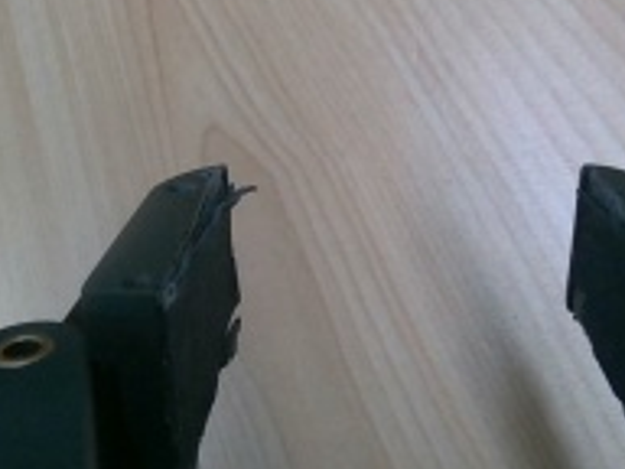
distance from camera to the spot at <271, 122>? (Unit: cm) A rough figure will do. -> ~18 centimetres.
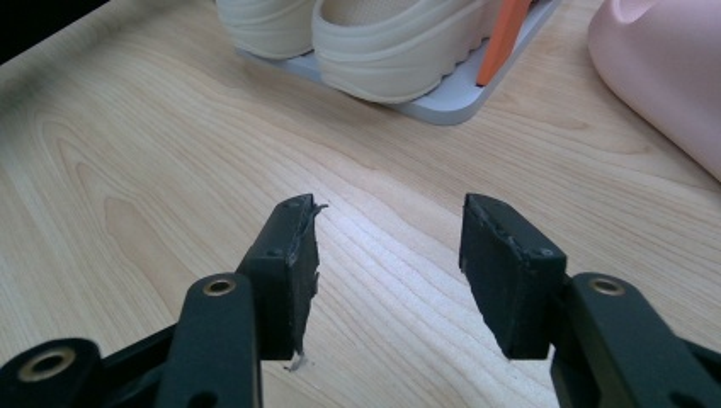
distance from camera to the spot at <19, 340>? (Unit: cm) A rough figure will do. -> ~21 centimetres.
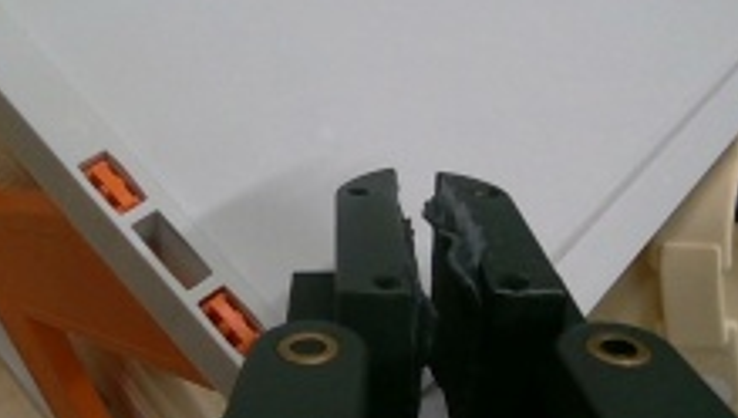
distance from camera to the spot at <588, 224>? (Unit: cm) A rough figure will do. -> ~13 centimetres.
